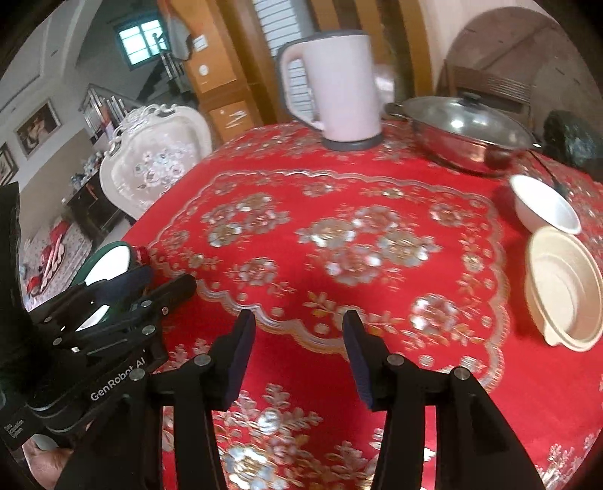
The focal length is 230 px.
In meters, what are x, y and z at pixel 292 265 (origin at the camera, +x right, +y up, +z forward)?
(-0.008, -0.010, 0.264)

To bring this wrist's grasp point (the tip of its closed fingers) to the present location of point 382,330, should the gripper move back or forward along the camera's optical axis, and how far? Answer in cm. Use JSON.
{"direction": "forward", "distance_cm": 6.1}

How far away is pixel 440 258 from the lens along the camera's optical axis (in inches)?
8.59

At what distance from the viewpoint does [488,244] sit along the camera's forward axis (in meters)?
0.207

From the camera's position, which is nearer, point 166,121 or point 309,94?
point 166,121

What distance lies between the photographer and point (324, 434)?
144 mm

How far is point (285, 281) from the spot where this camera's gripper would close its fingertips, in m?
0.124

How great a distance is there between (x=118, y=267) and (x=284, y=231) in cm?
25.6

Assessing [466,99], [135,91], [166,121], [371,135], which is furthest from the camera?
[135,91]

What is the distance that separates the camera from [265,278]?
26.1cm

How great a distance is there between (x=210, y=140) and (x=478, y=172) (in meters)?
0.860

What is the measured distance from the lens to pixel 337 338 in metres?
0.196

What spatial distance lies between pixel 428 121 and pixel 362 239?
0.313 m

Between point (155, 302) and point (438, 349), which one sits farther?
point (438, 349)

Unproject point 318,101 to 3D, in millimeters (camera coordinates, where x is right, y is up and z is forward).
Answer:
(37, 290, 365)

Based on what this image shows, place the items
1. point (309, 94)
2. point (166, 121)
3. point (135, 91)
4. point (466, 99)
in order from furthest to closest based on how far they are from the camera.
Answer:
point (135, 91), point (309, 94), point (166, 121), point (466, 99)

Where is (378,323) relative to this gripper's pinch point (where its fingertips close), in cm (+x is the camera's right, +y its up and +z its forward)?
(7.0, -2.4, 6.6)

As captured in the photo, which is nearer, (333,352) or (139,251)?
(333,352)

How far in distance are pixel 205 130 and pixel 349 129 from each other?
622mm

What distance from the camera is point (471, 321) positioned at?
166 millimetres

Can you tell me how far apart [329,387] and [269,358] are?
62 millimetres

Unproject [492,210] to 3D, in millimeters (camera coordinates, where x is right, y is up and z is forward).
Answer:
(266, 63, 234)

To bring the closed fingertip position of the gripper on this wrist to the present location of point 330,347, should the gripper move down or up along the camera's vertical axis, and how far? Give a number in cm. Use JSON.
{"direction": "down", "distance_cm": 4.4}

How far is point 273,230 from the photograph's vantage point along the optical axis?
312 mm

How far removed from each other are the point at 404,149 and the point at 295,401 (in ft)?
1.432

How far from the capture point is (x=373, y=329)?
0.193 metres

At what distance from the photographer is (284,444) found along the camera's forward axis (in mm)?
144
